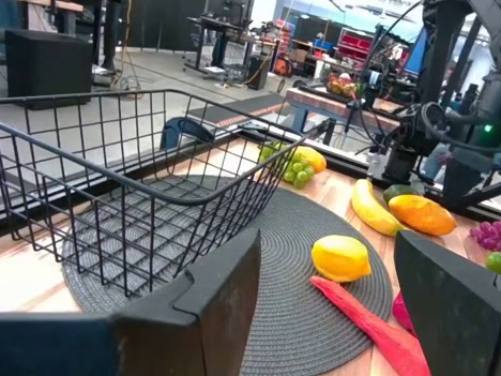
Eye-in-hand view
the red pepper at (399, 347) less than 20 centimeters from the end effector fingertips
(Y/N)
N

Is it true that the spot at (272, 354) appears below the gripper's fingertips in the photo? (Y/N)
Y

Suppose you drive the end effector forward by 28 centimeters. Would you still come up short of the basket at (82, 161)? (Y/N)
N

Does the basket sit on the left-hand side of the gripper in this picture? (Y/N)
Y

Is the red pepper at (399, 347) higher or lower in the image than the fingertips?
lower

